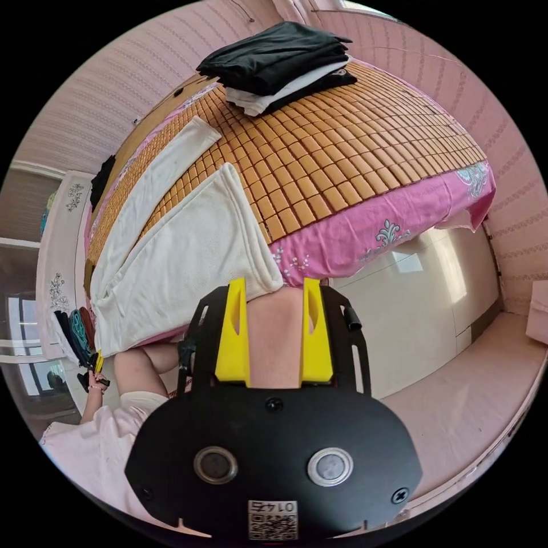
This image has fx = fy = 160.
> Looking at this photo, what's the depth of point column 226, row 274? In m, please. No need to be exact. Digits only.
0.24
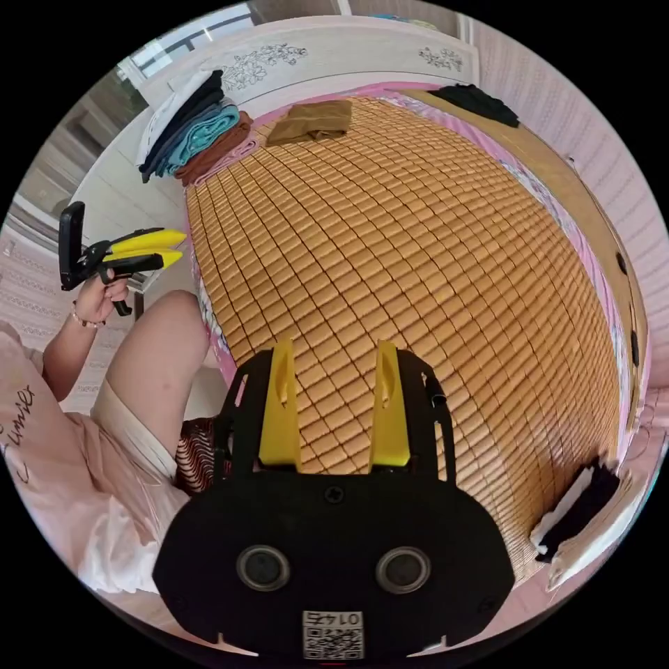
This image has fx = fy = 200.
> Looking at this photo, what's the depth of point column 189, row 214? In m, please. No need to be exact. Digits only.
0.34
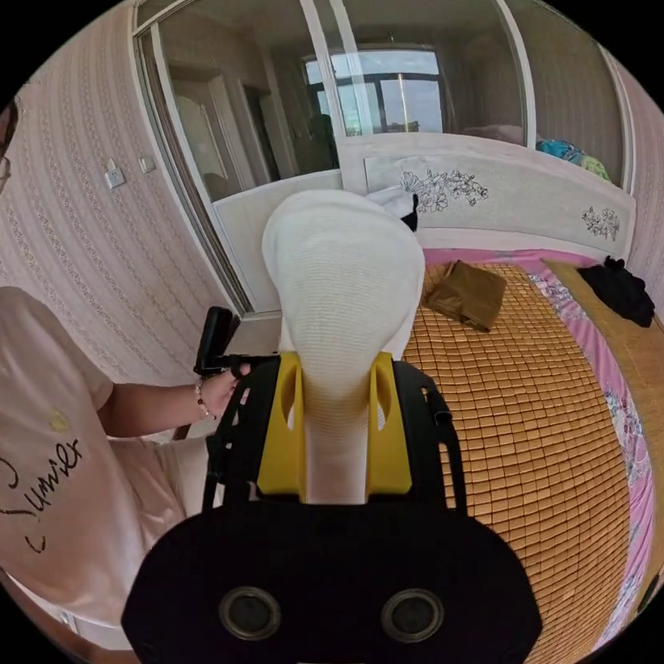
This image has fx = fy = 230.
> Looking at this photo, what's the depth of point column 257, row 529? In m, please. No need to be exact. Digits only.
0.04
